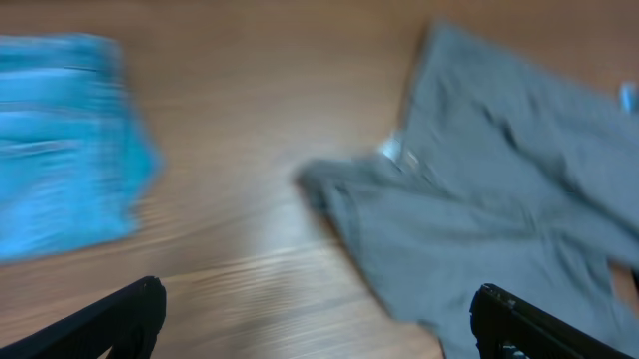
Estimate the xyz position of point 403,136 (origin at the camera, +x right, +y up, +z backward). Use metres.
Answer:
(0.119, 0.063, -0.464)

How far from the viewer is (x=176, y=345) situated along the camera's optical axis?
0.356 metres

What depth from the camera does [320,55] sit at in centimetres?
46.7

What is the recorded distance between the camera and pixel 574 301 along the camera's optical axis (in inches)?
18.11

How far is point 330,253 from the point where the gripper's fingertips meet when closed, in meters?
0.320

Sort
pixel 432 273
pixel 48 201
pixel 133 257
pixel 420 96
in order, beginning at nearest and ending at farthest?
pixel 48 201 → pixel 133 257 → pixel 432 273 → pixel 420 96

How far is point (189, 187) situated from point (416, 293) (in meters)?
0.318

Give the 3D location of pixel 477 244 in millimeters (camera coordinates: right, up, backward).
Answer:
(216, -89, -444)

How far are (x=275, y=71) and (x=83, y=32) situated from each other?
24.6 centimetres

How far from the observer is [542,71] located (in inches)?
21.22

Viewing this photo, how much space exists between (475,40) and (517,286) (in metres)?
0.386

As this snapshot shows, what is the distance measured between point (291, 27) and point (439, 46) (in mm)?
234

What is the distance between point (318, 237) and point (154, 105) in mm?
266

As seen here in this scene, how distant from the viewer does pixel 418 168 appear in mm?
457

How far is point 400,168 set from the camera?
452mm

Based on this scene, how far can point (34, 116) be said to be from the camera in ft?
1.057

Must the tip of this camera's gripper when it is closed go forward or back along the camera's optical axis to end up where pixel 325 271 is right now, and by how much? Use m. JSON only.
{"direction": "forward", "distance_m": 0.309}

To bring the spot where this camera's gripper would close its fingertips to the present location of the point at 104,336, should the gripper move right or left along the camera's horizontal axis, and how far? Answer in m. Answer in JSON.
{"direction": "left", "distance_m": 0.046}

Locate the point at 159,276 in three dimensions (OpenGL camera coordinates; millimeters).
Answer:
(-185, -110, -368)

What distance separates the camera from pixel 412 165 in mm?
457

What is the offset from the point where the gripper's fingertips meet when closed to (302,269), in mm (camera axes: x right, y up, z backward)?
(-22, -76, -304)

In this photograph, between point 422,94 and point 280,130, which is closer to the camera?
point 280,130

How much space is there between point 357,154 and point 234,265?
21.5 cm

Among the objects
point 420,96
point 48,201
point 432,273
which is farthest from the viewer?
point 420,96

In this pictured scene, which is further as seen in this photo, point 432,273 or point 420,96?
point 420,96

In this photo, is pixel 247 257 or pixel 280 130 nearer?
pixel 247 257

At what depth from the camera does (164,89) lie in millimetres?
414
